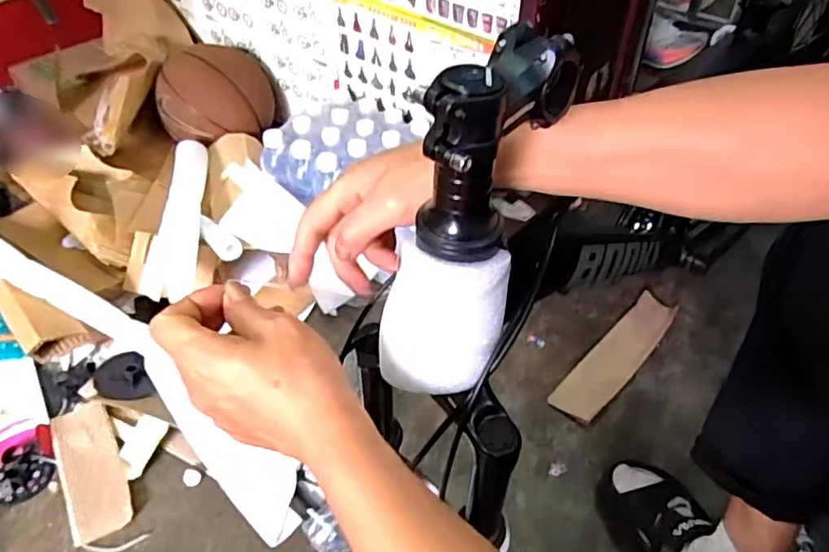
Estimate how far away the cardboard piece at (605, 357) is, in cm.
100.6
